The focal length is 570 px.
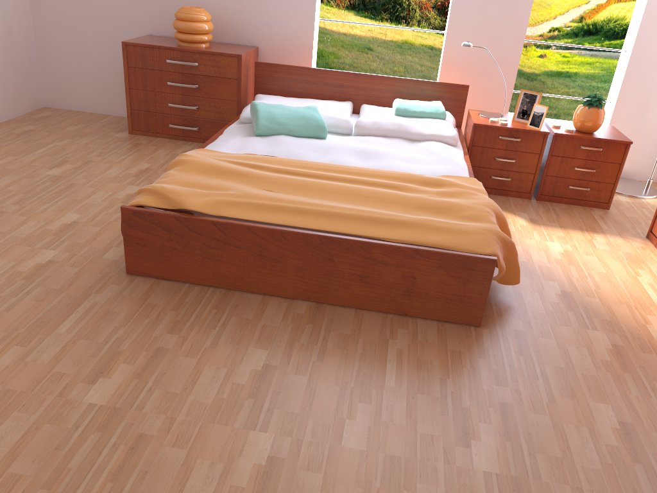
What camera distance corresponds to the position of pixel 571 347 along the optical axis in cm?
211

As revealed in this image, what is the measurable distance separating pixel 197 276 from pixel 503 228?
1.31m

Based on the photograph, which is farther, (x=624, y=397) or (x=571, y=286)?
(x=571, y=286)

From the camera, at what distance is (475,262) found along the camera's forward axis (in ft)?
6.78

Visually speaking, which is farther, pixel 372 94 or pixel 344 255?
pixel 372 94

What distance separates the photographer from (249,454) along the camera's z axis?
1535 mm

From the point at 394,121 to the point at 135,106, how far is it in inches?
71.7

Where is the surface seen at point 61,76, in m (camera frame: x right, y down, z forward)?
(-2.02, -1.29, 4.32)

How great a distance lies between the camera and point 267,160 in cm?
268

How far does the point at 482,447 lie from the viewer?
1.63 m

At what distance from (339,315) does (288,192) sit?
573 millimetres

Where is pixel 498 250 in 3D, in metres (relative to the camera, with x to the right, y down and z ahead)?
(0.63, 0.02, 2.13)

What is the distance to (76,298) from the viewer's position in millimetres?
2127

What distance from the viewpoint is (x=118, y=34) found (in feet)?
13.5

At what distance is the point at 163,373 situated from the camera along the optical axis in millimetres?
1794

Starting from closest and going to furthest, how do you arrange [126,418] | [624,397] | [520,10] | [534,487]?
1. [534,487]
2. [126,418]
3. [624,397]
4. [520,10]

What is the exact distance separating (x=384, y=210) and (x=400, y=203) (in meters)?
0.10

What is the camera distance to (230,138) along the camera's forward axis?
9.91 feet

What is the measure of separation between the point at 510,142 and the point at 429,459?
2.30m

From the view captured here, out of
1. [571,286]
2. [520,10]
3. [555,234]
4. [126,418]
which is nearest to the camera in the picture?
[126,418]

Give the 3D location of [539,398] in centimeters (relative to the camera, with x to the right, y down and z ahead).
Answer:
(68, 49, 184)

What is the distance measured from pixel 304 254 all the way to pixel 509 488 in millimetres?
1056

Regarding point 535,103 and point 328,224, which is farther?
point 535,103
